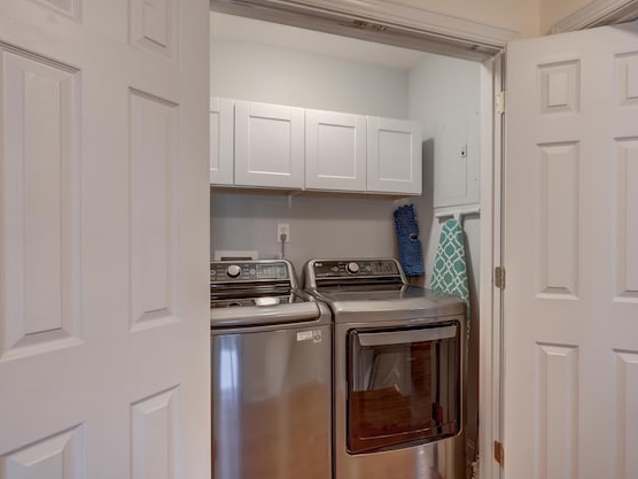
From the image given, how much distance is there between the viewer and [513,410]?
146 centimetres

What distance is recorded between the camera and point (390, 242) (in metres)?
2.53

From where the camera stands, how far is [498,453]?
1.51 meters

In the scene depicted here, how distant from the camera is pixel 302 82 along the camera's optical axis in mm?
2351

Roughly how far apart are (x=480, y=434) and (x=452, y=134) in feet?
5.31

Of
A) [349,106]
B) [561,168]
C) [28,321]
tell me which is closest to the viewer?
[28,321]

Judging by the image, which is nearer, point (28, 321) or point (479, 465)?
point (28, 321)

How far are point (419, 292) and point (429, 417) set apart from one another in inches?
24.4

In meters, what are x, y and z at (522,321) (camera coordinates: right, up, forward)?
(0.81, -0.33, 1.43)

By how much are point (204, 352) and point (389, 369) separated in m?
0.96

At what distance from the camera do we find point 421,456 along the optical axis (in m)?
1.66

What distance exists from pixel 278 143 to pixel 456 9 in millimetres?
1030

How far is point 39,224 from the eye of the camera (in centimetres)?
68

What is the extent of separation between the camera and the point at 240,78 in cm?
220

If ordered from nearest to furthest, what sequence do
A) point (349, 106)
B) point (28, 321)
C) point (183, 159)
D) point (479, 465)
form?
point (28, 321) < point (183, 159) < point (479, 465) < point (349, 106)

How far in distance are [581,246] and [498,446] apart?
896mm

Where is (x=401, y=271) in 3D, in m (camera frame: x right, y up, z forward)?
(0.53, -0.21, 2.32)

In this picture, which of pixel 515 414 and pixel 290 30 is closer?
pixel 515 414

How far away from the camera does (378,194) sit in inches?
89.5

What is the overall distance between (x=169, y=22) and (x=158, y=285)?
27.2 inches

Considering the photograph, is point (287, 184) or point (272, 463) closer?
point (272, 463)

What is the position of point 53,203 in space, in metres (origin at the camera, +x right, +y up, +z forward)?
(-0.53, 0.07, 0.69)

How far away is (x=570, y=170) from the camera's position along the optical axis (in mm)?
1342
